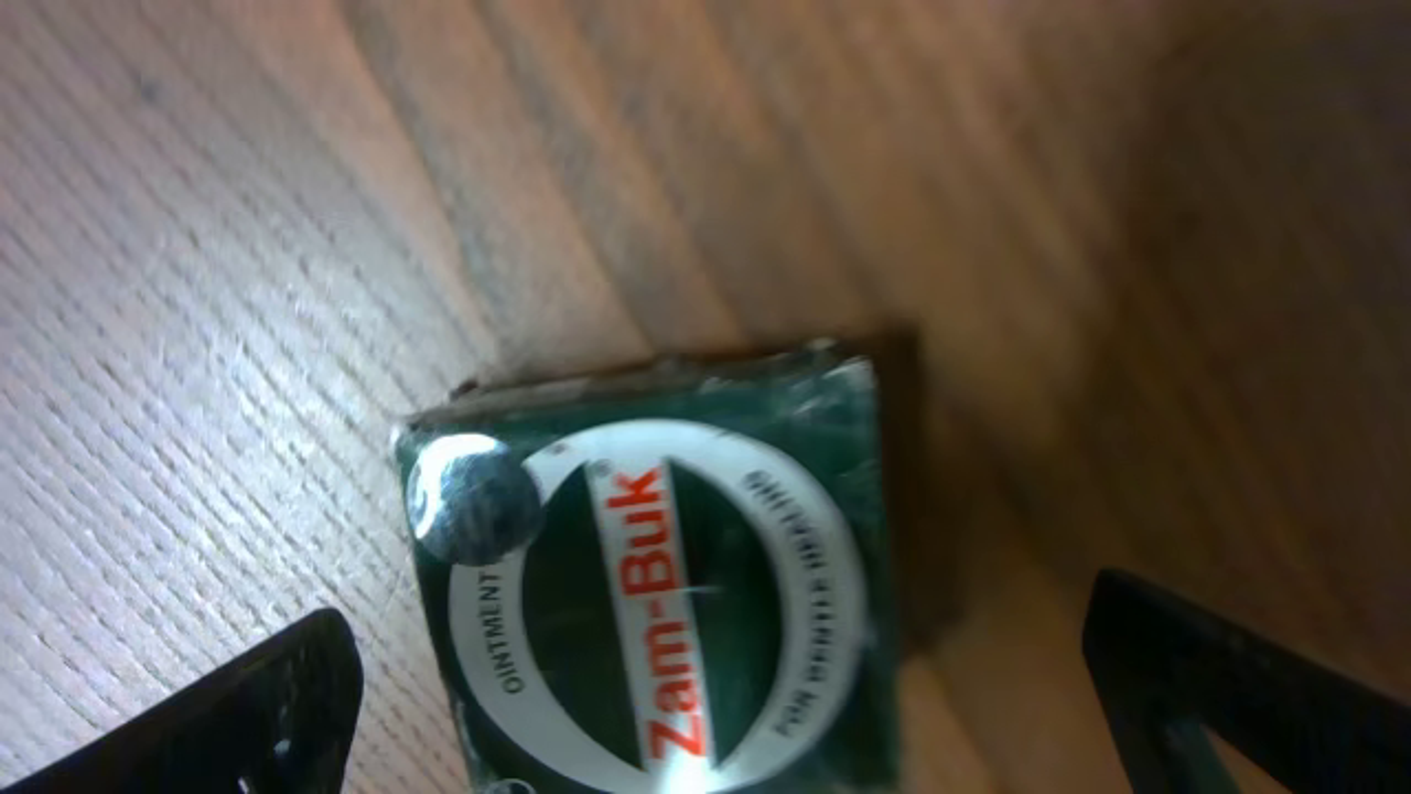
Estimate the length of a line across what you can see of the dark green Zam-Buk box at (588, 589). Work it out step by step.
Physical span ~ 6.2 cm
Opposite edges: (424, 602), (886, 566)
Span in pixels = sqrt((886 - 424)**2 + (602 - 566)**2) = 463 px
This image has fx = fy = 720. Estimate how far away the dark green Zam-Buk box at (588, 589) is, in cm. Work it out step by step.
Distance from the camera = focal length * physical span / span in pixels = 720 * 6.2 / 463 = 9.6 cm
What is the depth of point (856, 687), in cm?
9.7
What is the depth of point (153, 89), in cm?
10.5
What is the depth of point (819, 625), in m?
0.095
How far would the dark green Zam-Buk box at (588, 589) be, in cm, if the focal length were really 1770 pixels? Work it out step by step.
Distance from the camera = focal length * physical span / span in pixels = 1770 * 6.2 / 463 = 23.7 cm
